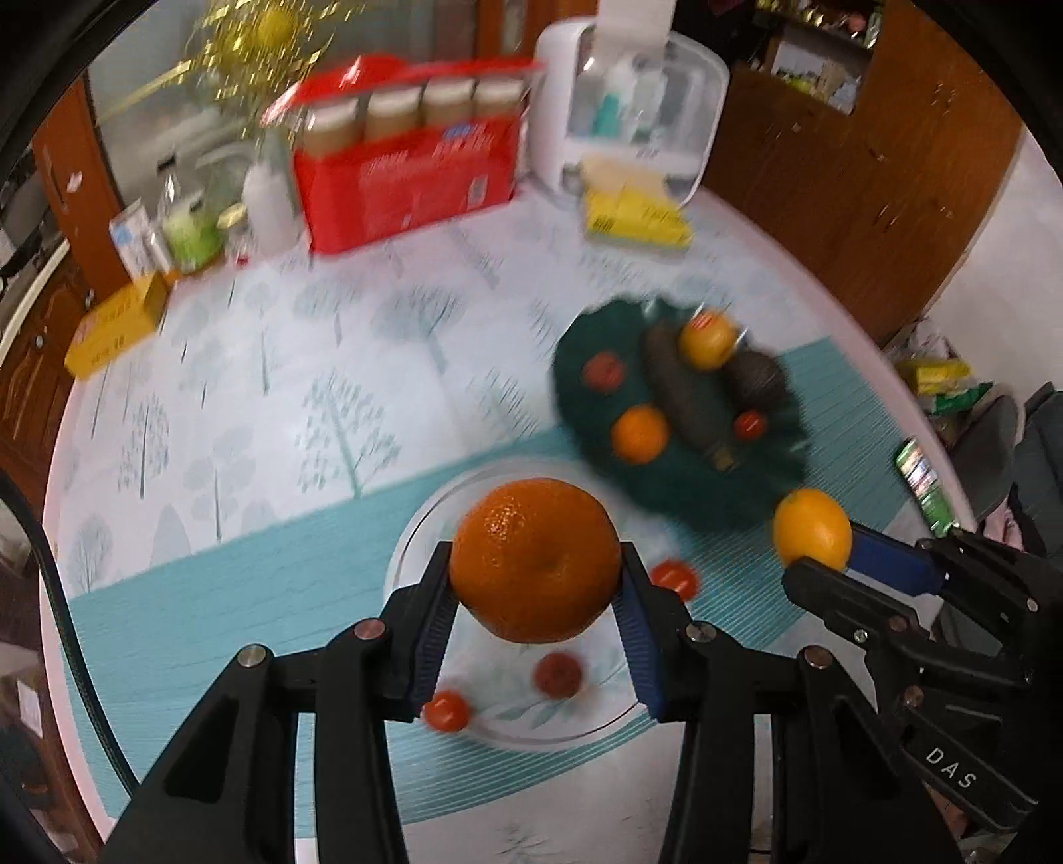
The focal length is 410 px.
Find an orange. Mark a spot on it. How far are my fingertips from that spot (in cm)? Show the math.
Where the fingertips would meet: pixel (528, 556), depth: about 13.1 cm
Orange: pixel (537, 553), depth: about 9.3 cm
Forward = object depth - fingertip depth = 9.3 - 13.1 = -3.8 cm
Right of the fingertips: about 0.2 cm
Down from the fingertips: about -1.1 cm
Straight-line distance = sqrt(forward^2 + right^2 + down^2) = sqrt((-3.8)^2 + 0.2^2 + (-1.1)^2) = 4.0 cm
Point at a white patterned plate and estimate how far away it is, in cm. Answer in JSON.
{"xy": [485, 667], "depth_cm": 22.7}
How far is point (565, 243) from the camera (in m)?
0.453
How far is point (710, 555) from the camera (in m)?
0.274
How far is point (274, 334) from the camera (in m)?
0.350
